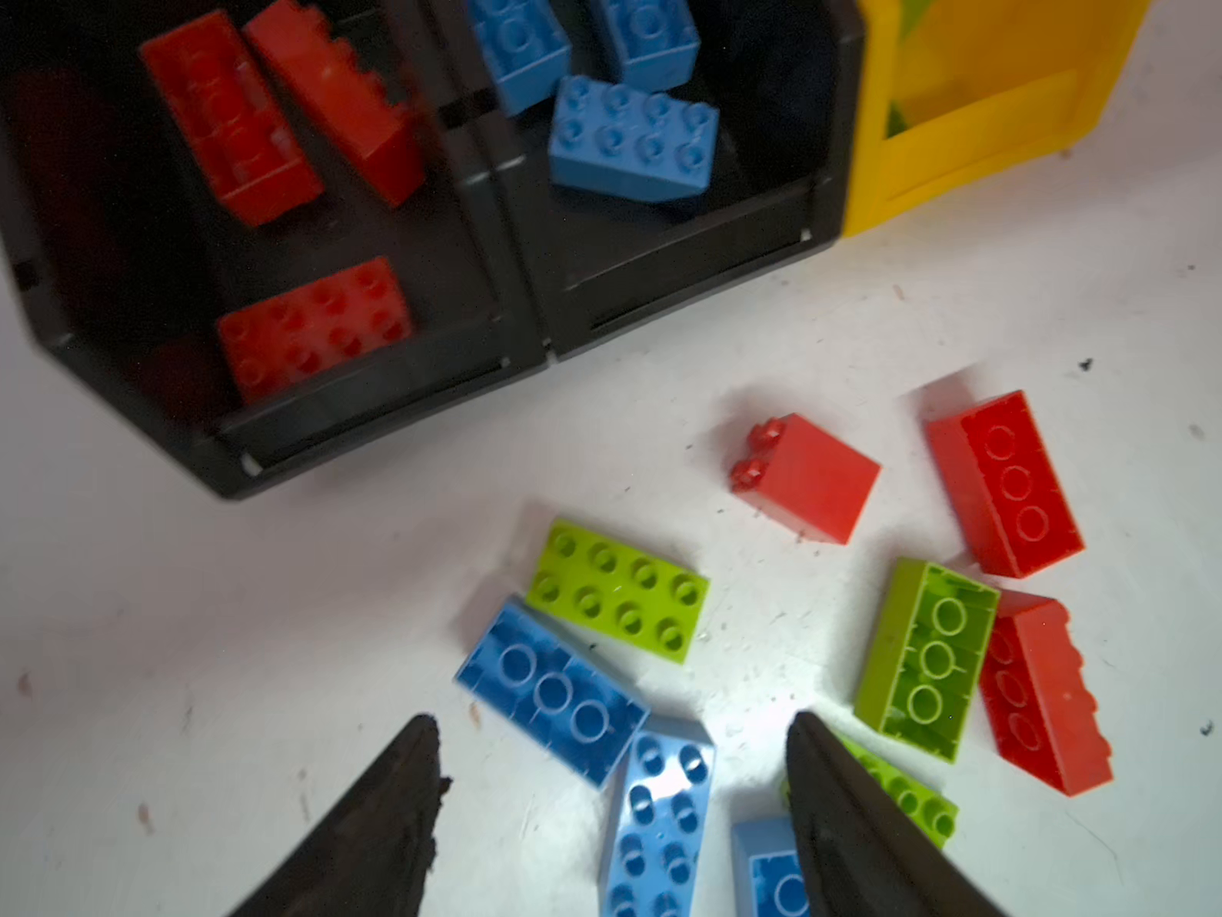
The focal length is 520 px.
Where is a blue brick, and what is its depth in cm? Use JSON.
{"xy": [657, 824], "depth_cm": 18.6}
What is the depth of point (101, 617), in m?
0.195
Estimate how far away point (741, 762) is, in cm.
20.9
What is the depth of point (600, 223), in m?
0.221
